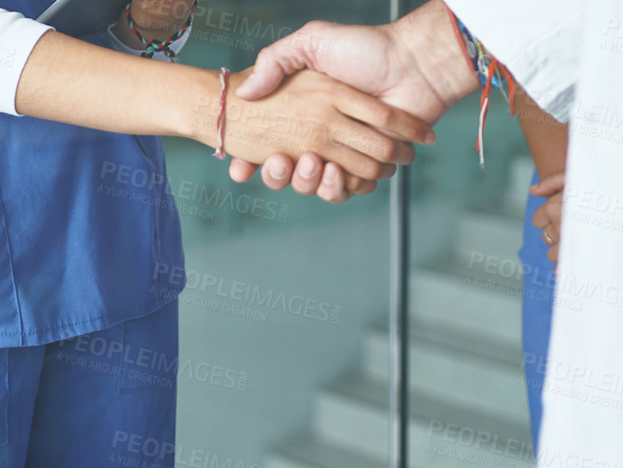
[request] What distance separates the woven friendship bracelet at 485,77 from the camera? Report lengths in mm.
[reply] I'd estimate 1598 millimetres.
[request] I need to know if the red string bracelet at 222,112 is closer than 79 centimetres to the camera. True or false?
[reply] False
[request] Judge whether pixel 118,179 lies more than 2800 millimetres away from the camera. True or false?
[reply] False
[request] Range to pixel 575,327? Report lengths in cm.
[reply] The camera is 119.7 centimetres from pixel 575,327.
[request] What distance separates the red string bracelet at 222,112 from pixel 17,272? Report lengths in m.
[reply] roughly 0.209 metres
